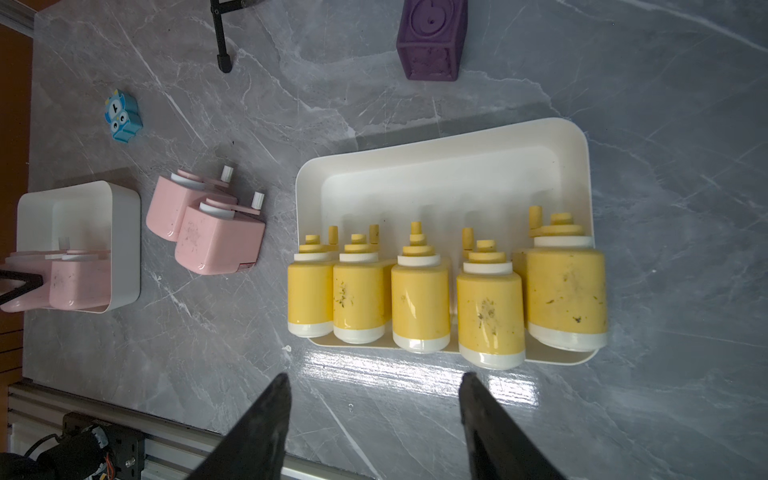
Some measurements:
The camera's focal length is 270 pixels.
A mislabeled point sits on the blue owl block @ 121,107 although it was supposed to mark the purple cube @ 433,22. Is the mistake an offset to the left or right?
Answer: Left
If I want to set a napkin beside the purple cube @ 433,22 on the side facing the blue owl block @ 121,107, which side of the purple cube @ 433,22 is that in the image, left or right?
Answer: Left
